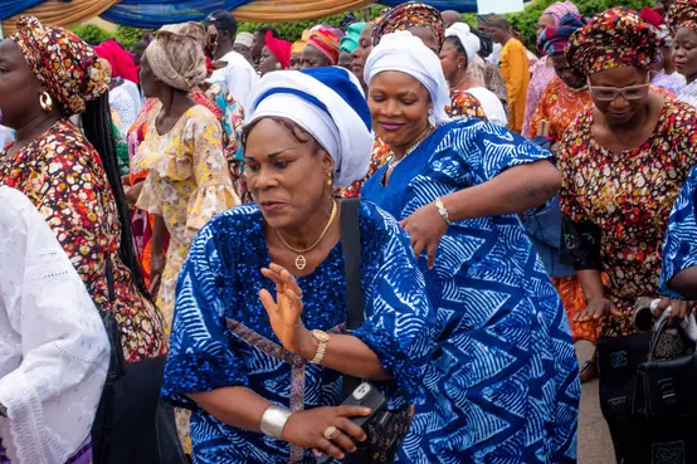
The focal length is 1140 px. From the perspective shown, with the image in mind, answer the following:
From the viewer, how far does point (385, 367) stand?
9.37 feet

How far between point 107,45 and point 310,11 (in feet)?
14.2

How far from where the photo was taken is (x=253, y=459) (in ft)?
9.97

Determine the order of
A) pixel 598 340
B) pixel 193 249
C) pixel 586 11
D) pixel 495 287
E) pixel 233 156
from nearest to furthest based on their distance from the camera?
pixel 193 249 < pixel 495 287 < pixel 598 340 < pixel 233 156 < pixel 586 11

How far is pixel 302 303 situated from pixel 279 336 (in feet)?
0.62

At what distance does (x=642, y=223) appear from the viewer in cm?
498

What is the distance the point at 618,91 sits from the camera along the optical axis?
5002 mm

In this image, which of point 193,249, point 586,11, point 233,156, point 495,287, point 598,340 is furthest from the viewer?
point 586,11

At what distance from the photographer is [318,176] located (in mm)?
3065

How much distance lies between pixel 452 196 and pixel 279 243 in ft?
3.43

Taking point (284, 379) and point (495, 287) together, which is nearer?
point (284, 379)

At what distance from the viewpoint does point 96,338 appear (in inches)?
131

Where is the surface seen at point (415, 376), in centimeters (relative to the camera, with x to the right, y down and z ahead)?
(17, 37, 294)

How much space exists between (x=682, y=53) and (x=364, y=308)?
21.0 ft

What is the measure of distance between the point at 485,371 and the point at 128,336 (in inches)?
53.0

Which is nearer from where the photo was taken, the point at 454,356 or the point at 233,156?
the point at 454,356

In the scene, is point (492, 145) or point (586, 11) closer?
point (492, 145)

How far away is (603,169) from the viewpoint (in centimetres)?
512

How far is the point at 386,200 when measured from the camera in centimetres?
422

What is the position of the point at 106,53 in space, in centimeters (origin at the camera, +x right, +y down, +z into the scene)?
(-282, -208, 1331)

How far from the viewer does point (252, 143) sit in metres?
3.02

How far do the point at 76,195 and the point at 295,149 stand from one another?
1439 mm

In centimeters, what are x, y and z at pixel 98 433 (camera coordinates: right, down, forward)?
(-82, 66, 376)
